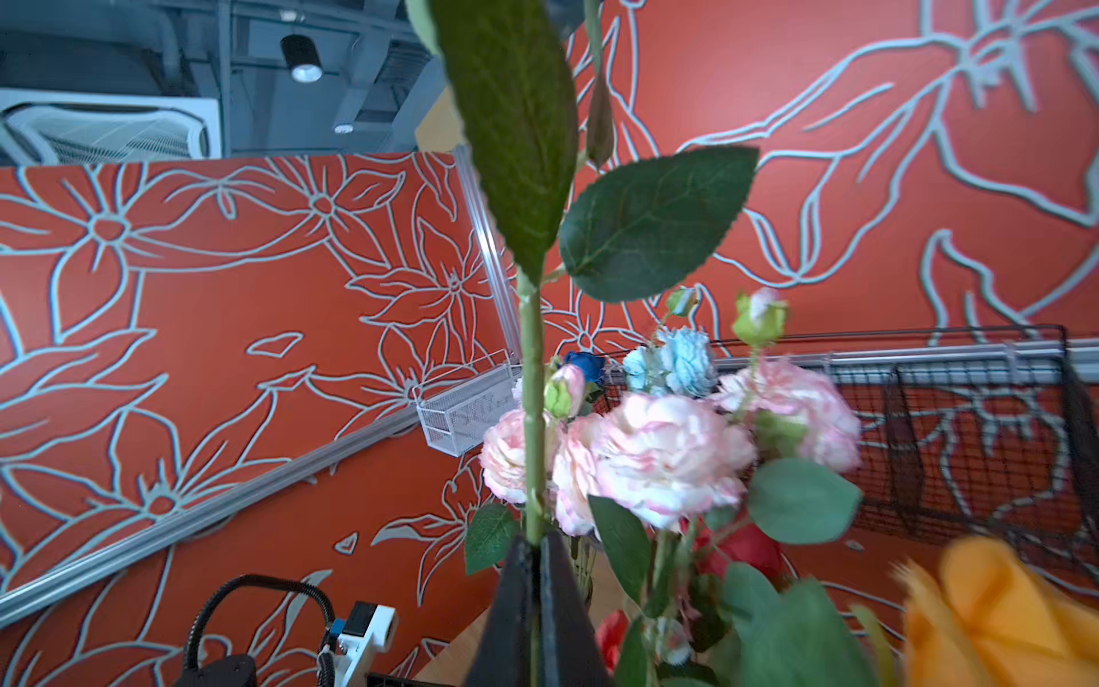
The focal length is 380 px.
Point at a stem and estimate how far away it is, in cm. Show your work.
Location: (528, 292)
Edge pixels: (528, 278), (538, 545)
Span in the image = sqrt((538 - 528)**2 + (545 - 278)**2) = 267 px
Physical span ~ 5.6 cm
Depth = focal length * physical span / span in the image = 380 * 5.6 / 267 = 8.0 cm
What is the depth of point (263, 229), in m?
0.68
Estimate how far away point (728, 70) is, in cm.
48.6
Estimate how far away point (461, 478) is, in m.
0.87
